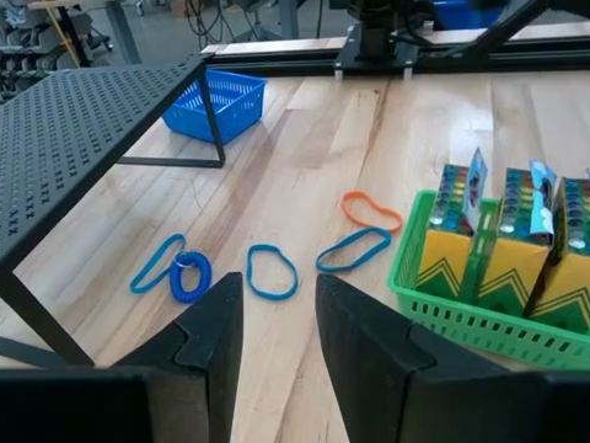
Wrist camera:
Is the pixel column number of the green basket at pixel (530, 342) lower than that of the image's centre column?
No.
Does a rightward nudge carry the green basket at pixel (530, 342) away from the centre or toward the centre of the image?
Away from the centre.
